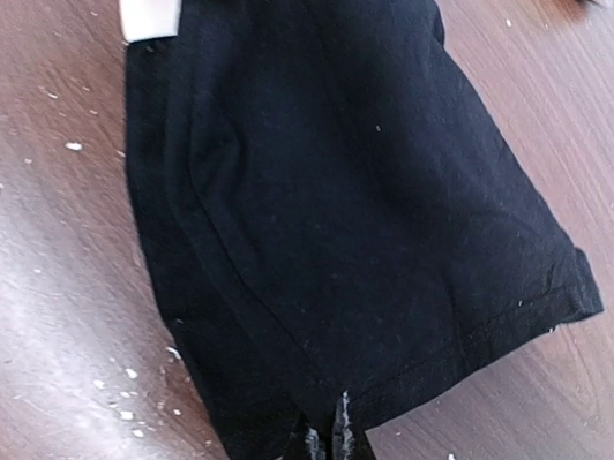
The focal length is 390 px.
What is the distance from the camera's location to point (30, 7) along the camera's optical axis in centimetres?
12.2

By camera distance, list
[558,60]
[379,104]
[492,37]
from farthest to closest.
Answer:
1. [558,60]
2. [492,37]
3. [379,104]

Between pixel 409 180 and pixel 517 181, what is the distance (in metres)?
0.078

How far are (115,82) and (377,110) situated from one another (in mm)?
109

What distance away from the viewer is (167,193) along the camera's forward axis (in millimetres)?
134

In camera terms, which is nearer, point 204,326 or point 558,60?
point 204,326

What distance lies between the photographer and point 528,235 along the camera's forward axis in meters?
0.182

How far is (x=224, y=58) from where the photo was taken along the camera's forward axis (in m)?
0.142

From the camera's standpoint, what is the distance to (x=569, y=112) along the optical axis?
22.9 cm

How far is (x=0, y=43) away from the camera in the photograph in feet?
0.385

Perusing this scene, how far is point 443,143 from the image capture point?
0.169m

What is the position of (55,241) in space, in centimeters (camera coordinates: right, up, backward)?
(-9.1, -0.5, -12.3)

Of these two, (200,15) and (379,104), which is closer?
(200,15)

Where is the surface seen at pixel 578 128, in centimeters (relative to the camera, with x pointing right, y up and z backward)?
(19.9, 7.3, -23.2)

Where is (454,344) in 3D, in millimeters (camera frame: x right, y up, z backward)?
(66, -52, -164)

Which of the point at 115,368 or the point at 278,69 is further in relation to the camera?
the point at 278,69

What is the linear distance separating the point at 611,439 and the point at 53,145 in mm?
414

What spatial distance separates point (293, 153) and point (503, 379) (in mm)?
160

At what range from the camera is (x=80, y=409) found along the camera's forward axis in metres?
0.119

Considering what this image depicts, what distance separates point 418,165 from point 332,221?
0.047 metres

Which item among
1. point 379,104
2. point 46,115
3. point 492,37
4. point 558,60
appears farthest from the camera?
point 558,60

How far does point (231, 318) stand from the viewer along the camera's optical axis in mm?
137

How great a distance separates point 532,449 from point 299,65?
0.252 m
